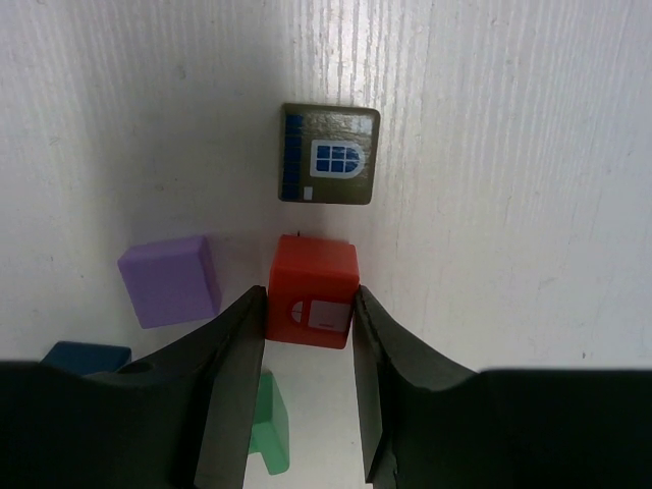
Can you see whether point (156,131) or point (276,248) is farther from the camera?
point (276,248)
please estimate depth for point (344,330)
Use cm.
14 cm
whats closer to the camera point (447,291) or point (440,127)
point (440,127)
Say whether point (636,80) is located less than 10 cm from the camera that shot this.
no
What depth does the camera see point (382,36) at, in cm?
13 cm
